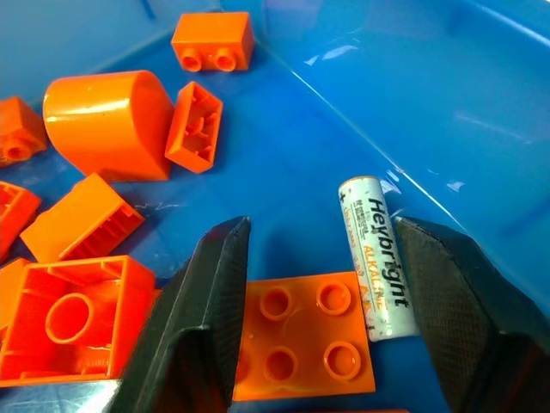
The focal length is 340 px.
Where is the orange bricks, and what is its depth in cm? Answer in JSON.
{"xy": [301, 336], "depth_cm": 9.1}
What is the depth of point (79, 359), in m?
0.094
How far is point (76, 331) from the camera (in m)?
0.095
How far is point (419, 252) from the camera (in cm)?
8.7
